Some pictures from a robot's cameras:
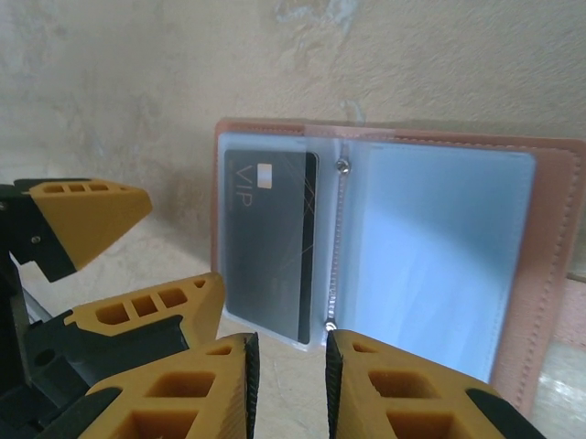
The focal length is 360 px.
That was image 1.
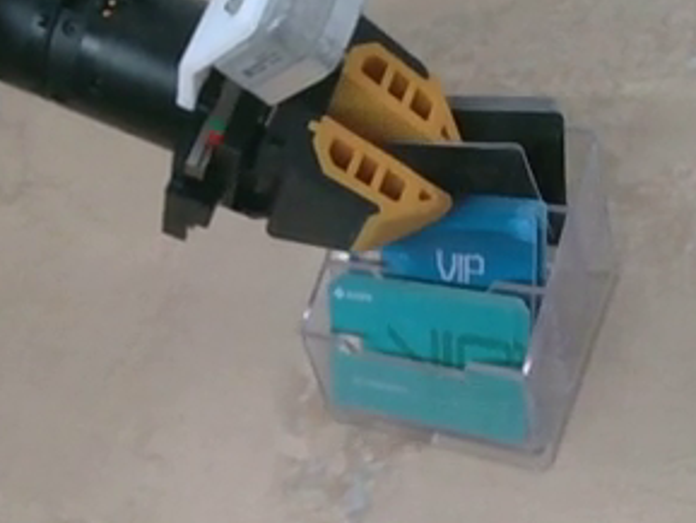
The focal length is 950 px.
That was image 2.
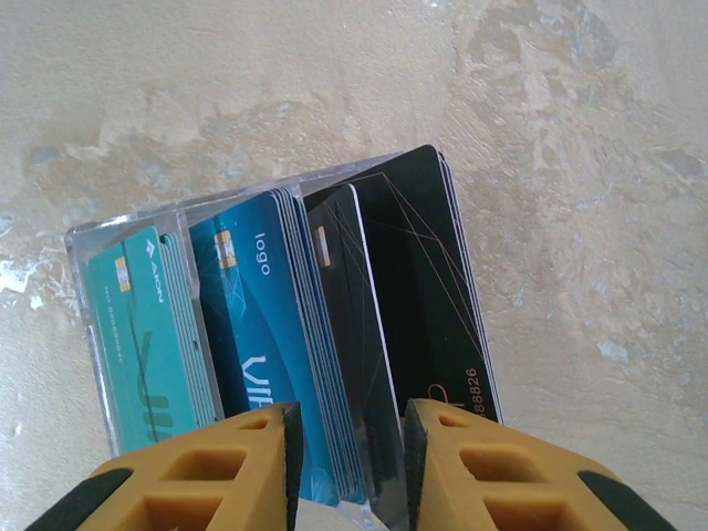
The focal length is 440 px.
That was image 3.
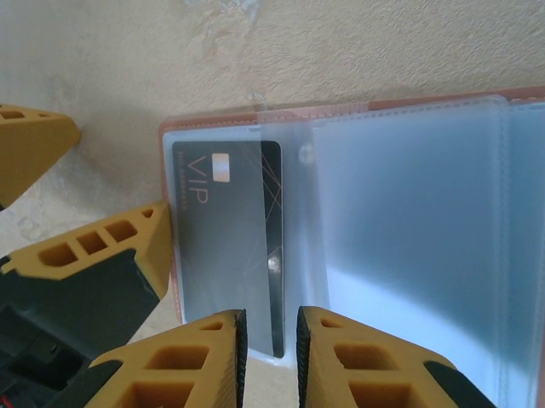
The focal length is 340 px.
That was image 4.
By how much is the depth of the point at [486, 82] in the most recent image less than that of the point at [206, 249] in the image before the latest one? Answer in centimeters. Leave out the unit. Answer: 4.0
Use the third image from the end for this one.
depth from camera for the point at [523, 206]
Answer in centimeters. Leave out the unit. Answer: 35.5
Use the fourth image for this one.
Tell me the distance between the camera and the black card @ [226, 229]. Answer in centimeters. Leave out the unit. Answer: 13.8
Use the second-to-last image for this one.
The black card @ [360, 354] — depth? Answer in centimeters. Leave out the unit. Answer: 11.8
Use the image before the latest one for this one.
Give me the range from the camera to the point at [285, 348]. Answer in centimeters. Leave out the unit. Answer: 12.1
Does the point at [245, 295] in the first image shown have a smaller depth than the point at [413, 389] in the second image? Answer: yes
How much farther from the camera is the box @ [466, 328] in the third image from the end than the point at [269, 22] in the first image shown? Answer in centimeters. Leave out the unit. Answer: 19.1
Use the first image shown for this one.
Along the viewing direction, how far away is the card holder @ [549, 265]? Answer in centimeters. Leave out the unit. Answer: 11.1
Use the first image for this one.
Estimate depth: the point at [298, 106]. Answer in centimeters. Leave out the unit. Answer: 16.3
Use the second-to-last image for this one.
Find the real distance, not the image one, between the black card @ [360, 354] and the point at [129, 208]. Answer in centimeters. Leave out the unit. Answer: 11.2
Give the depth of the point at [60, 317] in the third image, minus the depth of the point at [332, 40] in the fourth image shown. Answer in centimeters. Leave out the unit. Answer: 5.1
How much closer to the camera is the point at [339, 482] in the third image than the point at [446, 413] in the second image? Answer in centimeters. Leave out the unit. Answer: 25.9
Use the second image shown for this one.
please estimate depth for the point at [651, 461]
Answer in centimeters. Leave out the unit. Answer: 34.7
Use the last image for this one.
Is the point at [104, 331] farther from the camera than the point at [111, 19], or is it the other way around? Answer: point at [111, 19]
